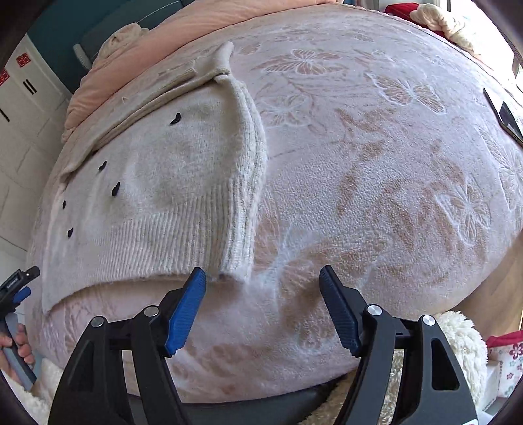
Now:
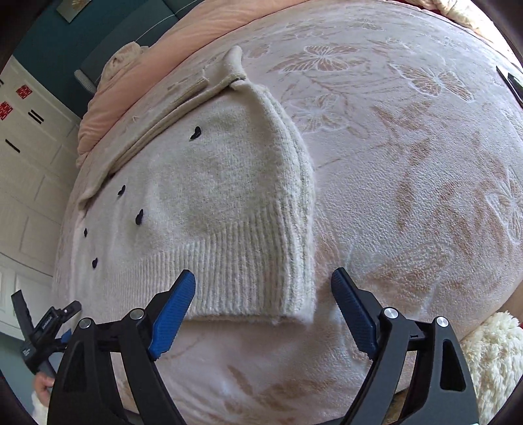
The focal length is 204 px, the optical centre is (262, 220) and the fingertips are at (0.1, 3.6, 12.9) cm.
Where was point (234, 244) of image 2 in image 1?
[191, 214]
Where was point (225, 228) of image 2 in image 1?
[187, 201]
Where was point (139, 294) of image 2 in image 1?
[107, 258]
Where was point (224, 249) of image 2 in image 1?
[182, 219]
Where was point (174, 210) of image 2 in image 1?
[146, 185]
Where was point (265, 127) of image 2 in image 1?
[235, 119]
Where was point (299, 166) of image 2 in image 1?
[255, 152]
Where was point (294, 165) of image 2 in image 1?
[250, 151]
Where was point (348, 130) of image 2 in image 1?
[308, 127]
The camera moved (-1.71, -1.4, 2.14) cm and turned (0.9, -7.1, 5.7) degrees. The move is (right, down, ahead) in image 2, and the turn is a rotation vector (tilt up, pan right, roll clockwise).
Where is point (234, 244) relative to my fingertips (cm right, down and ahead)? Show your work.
Match in image 1: (191, 214)
Lens distortion: small
Corrected for the turn = (191, 214) rotated by (-0.9, 7.1, -5.7) degrees = (218, 223)
Shift in y = 223 - 244 = -21 px
Pixels from centre = 223 - 220 = 3 px
Depth = (focal length * move down - pixels from centre * move ahead) / shift = (204 * (-1.4) - 3 * 2.14) / (-21) = (-285.6 - 6.42) / (-21) = -292.02 / (-21) = 13.9 cm
Right of the camera = (x - centre x) * depth / focal length = (234 - 262) * 13.9 / 204 = -1.9 cm
Down from the camera = (y - centre y) * depth / focal length = (244 - 220) * 13.9 / 204 = 1.6 cm
Offset = (right, down, depth) - fingertips = (-1.9, 1.6, 13.9) - (0.1, 3.6, 12.9) = (-2.0, -2.0, 1.0) cm
Would closing now pinch that exact spot? maybe
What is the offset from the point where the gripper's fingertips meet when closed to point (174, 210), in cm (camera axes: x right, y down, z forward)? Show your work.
Match in image 1: (146, 185)
Lens distortion: too large to triangulate
Depth ~ 18.2 cm
Right of the camera ~ -8.4 cm
Down from the camera ~ -0.9 cm
Offset = (right, down, depth) - fingertips = (-8.4, -0.9, 18.2) - (0.1, 3.6, 12.9) = (-8.5, -4.5, 5.3) cm
Would closing now pinch that exact spot? no
